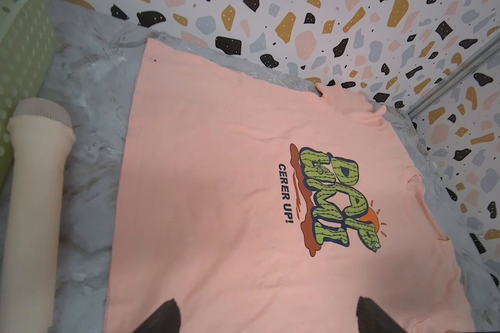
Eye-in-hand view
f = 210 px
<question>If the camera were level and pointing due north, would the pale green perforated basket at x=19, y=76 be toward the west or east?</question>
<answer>west</answer>
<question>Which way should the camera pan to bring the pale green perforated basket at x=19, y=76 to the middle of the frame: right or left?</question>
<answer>left</answer>
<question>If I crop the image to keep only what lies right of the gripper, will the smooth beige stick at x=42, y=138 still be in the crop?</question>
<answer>no</answer>
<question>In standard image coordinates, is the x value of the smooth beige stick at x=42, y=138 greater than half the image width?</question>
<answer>no</answer>
